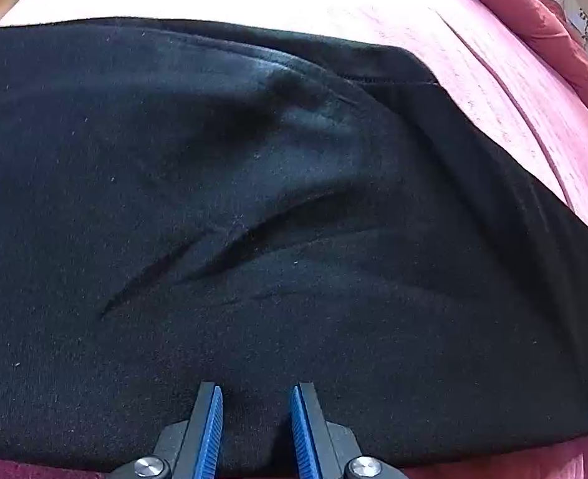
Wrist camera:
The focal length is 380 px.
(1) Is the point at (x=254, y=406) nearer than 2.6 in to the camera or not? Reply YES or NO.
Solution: NO
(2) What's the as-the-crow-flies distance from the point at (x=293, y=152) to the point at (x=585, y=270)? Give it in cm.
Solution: 27.3 cm
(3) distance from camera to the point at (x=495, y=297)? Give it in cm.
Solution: 20.3 cm
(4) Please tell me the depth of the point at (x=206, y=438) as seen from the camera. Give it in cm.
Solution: 8.3 cm
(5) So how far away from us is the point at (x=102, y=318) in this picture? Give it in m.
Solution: 0.110 m
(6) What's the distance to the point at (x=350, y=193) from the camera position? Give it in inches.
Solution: 7.0 in
